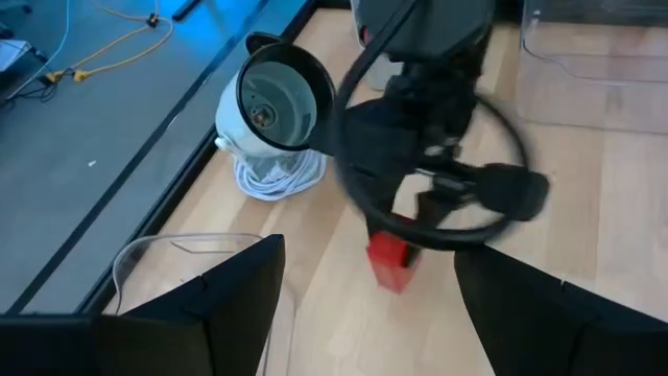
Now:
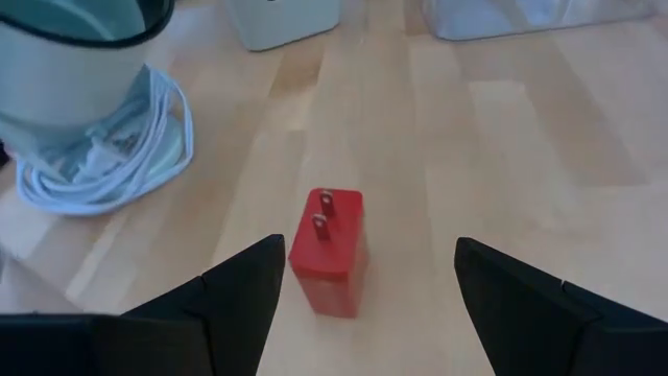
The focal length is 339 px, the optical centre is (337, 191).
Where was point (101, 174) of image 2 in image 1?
[276, 180]
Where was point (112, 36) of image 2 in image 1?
[294, 102]
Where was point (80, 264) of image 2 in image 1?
[261, 227]
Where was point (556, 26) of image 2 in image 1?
[617, 128]
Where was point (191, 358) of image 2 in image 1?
on the gripper
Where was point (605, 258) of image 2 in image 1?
hidden
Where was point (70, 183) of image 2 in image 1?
[260, 182]
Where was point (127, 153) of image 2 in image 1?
[290, 171]
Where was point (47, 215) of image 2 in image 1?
[243, 190]
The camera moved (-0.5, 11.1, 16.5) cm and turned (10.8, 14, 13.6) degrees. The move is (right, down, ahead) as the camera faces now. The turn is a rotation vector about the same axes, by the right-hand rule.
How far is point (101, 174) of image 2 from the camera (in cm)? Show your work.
Match in image 1: (276, 180)
Lens distortion: small
Corrected for the turn = (276, 180) rotated by (-10.8, -14, -13.6) degrees = (190, 272)
Shift in y = 272 − 174 = 98 px
Pixels from centre = 272 − 191 = 81 px
Depth = (focal length × move down − pixels from centre × move ahead) ÷ shift = (339 × 11.1 − 81 × 16.5) ÷ 98 = (3762.9 − 1336.5) ÷ 98 = 2426.4 ÷ 98 = 24.8 cm
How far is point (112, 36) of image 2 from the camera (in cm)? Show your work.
Match in image 1: (294, 102)
Lens distortion: small
Corrected for the turn = (294, 102) rotated by (-10.8, -14, -13.6) degrees = (195, 187)
Shift in y = 187 − 36 = 151 px
Pixels from centre = 187 − 191 = -4 px
Depth = (focal length × move down − pixels from centre × move ahead) ÷ shift = (339 × 11.1 − (-4) × 16.5) ÷ 151 = (3762.9 − (-66)) ÷ 151 = 3828.9 ÷ 151 = 25.4 cm
